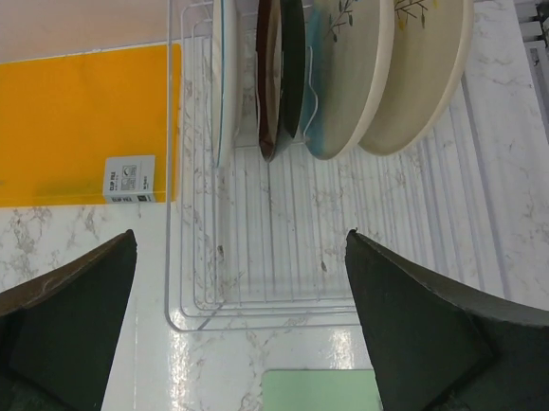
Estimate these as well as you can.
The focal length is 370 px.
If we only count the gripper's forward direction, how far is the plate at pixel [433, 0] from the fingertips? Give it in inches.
10.1 inches

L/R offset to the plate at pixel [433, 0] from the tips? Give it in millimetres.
Right by 172 millimetres

